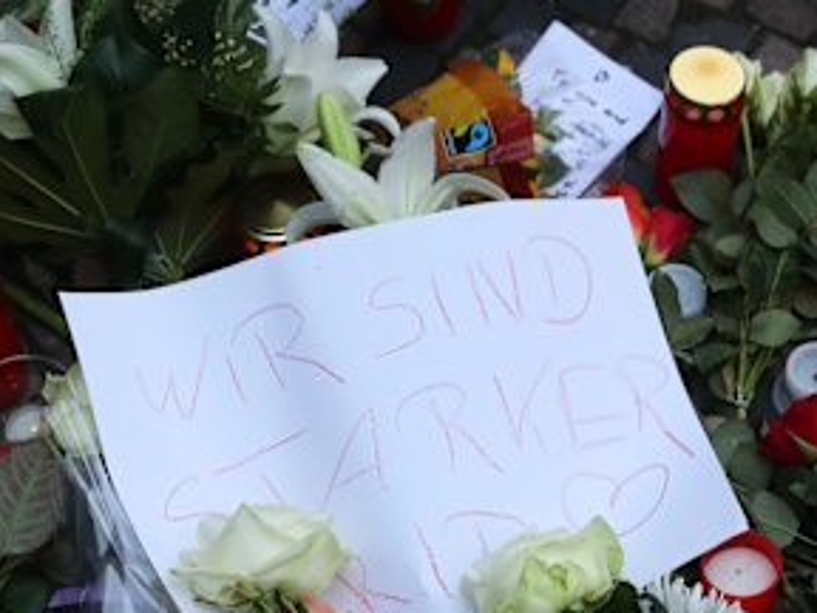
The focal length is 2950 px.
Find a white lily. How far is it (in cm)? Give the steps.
Pixel: (390, 185)
Endpoints: (296, 214), (497, 185)
Size in pixels = √((497 − 296)² + (214 − 185)²) = 203 px
Real size ≈ 10.8 cm
Depth = focal length × real size ÷ size in pixels = 2950 × 10.8 ÷ 203 = 156.9 cm
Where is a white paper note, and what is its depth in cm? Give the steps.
Pixel: (409, 404)
Endpoints: (92, 393), (693, 415)
Size in pixels = √((693 − 92)² + (415 − 393)²) = 601 px
Real size ≈ 31.2 cm
Depth = focal length × real size ÷ size in pixels = 2950 × 31.2 ÷ 601 = 153.1 cm
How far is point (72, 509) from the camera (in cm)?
145.8
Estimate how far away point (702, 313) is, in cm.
165.9
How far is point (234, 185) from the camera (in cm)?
160.5
